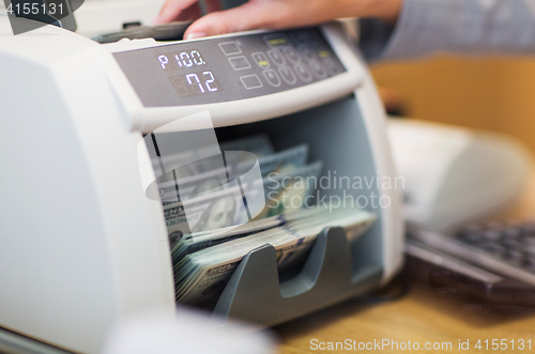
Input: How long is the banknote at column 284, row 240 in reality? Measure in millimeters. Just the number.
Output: 140
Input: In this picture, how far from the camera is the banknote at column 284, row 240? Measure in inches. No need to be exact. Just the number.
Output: 21
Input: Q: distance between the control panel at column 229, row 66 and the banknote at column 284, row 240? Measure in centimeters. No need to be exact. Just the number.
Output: 13
